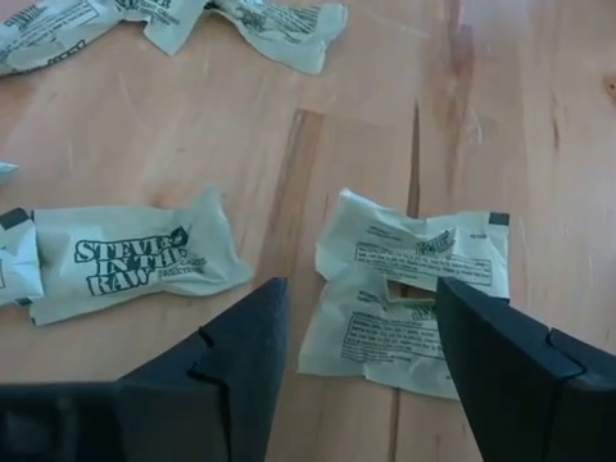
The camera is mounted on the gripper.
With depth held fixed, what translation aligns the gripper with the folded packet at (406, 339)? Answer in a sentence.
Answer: The horizontal and vertical correction to target the folded packet at (406, 339) is 0.009 m right and 0.011 m down.
